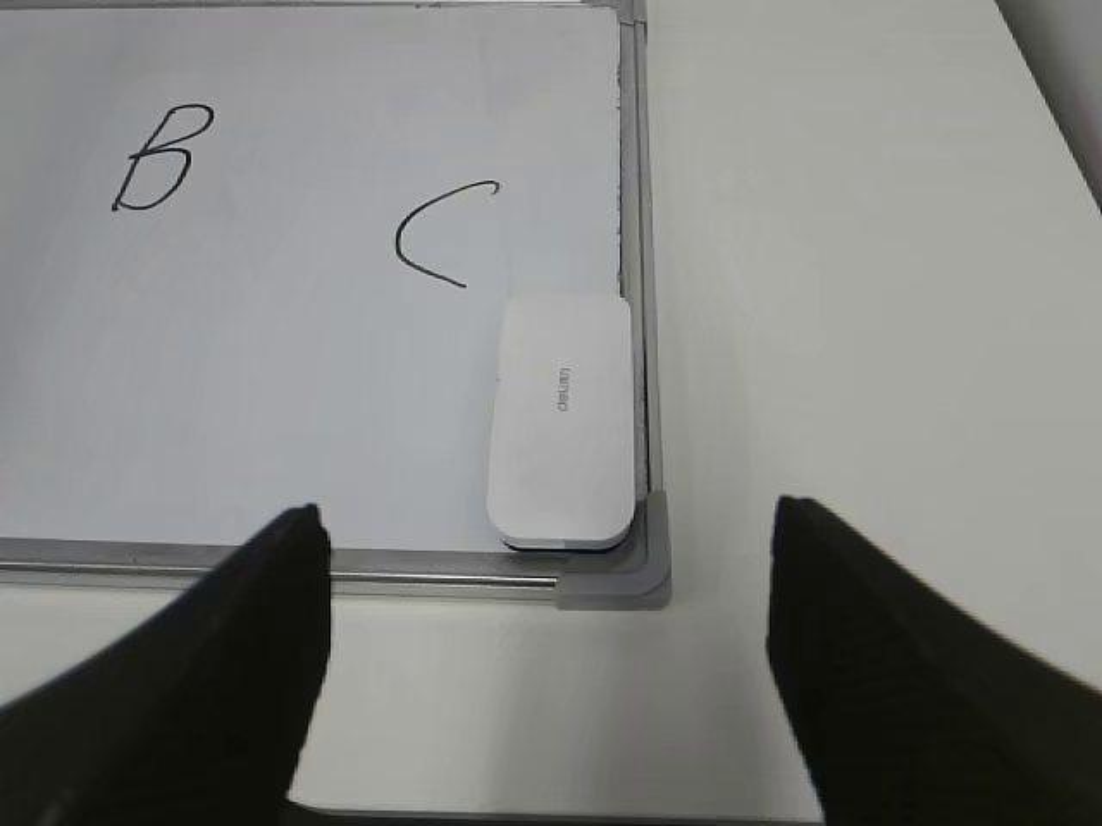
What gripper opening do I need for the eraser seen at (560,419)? Approximately 2.5 inches.
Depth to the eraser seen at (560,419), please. I'd say 14.4 inches.
